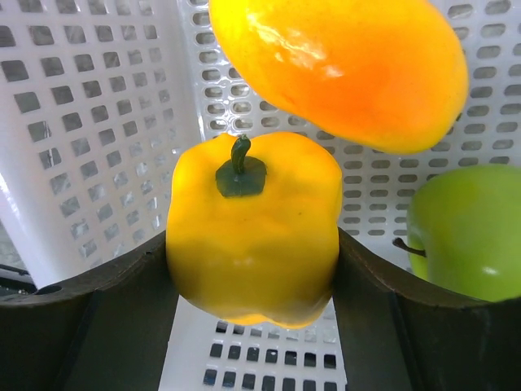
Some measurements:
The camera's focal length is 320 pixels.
Q1. please estimate depth for the white basket
[inches] Just the number.
A1. 5.7

Q2. To pick up the yellow pepper, how wide is it across (inches)? Just the number.
A2. 2.4

Q3. How far does the green apple at (464,215) sit from the yellow pepper at (252,231) (inches)? Just the number.
A3. 3.6

Q4. What's the distance from my viewpoint to the green apple (inches)? Just the number.
A4. 5.3

